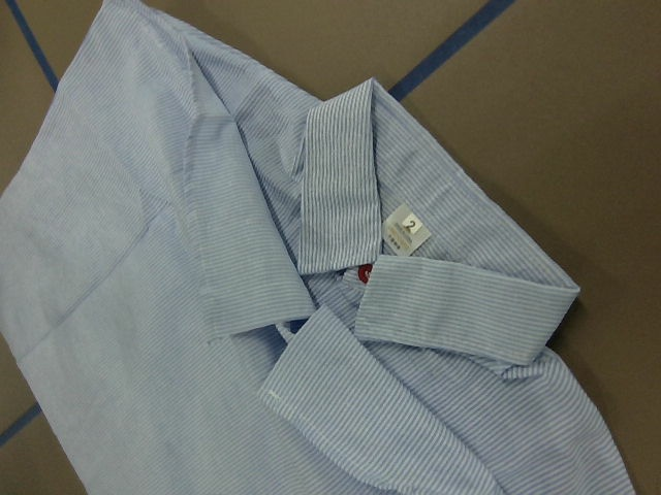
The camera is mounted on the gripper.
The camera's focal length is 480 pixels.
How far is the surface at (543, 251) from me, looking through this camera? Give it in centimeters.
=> Around 25.3 centimeters.
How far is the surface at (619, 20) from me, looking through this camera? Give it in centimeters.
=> Around 23.5 centimeters.
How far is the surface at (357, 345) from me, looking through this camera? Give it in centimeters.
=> Around 27.7 centimeters.
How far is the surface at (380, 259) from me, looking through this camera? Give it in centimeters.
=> Around 28.0 centimeters.
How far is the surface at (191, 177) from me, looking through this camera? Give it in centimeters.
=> Around 33.9 centimeters.
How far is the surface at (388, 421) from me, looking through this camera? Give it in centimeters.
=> Around 26.3 centimeters.
